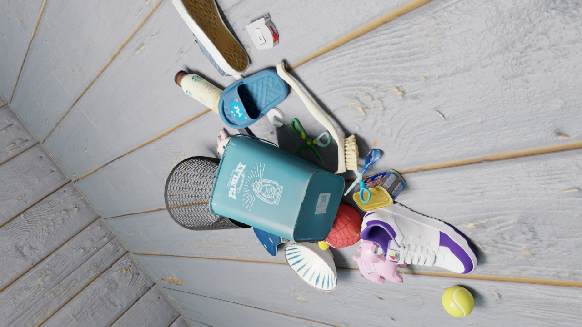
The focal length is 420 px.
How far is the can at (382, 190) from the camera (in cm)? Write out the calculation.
Opposite edges: (352, 199), (405, 182)
Actual size parallel to the image plane ≈ 11.6 cm
Size in pixels = √((405 - 352)² + (199 - 182)²) = 56 px
Distance = focal length × actual size / size in pixels = 420 × 11.6 / 56 = 87.0 cm
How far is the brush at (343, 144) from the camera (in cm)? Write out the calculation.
Opposite edges: (282, 61), (346, 171)
Actual size parallel to the image plane ≈ 26.0 cm
Size in pixels = √((346 - 282)² + (171 - 61)²) = 127 px
Distance = focal length × actual size / size in pixels = 420 × 26.0 / 127 = 86.0 cm
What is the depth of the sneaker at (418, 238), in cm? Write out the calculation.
Opposite edges: (362, 219), (477, 266)
Actual size parallel to the image plane ≈ 25.3 cm
Size in pixels = √((477 - 362)² + (266 - 219)²) = 124 px
Distance = focal length × actual size / size in pixels = 420 × 25.3 / 124 = 85.7 cm
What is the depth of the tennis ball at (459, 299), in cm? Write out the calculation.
Opposite edges: (441, 301), (474, 301)
Actual size parallel to the image plane ≈ 7.1 cm
Size in pixels = 474 - 441 = 33 px
Distance = focal length × actual size / size in pixels = 420 × 7.1 / 33 = 90.4 cm
